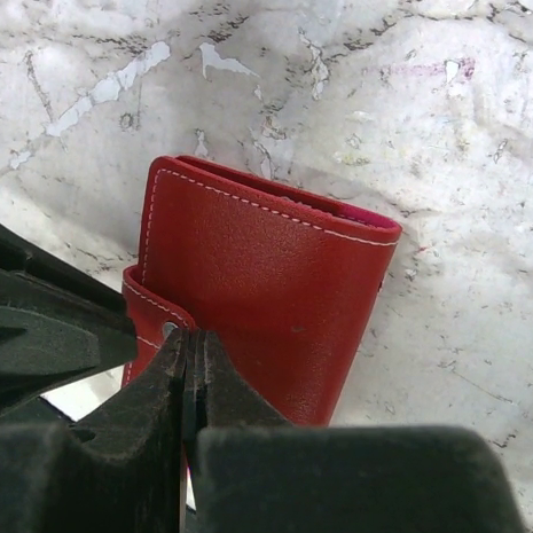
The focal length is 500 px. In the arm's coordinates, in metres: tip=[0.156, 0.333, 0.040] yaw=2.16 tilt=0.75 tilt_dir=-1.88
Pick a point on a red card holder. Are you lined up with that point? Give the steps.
Red card holder: pixel (265, 257)
Spot straight below the gripper: (237, 309)
Error right in the picture ≈ 0.021 m
Error up in the picture ≈ 0.027 m
Picture right, in the arm's axes = (cos(yaw), sin(yaw)) = (cos(2.16), sin(2.16)) = (-0.556, 0.831)
Picture up, in the arm's axes = (-sin(yaw), cos(yaw)) = (-0.831, -0.556)
Move = error right · picture right + error up · picture up = 0.021 · (-0.556, 0.831) + 0.027 · (-0.831, -0.556) = (-0.034, 0.002) m
Goal = tip + move = (0.156, 0.333) + (-0.034, 0.002) = (0.122, 0.335) m
Length of the move = √((-0.034)² + 0.002²) = 0.034 m
Lined up (within 0.02 m)? 0.034 ≥ 0.02, so no
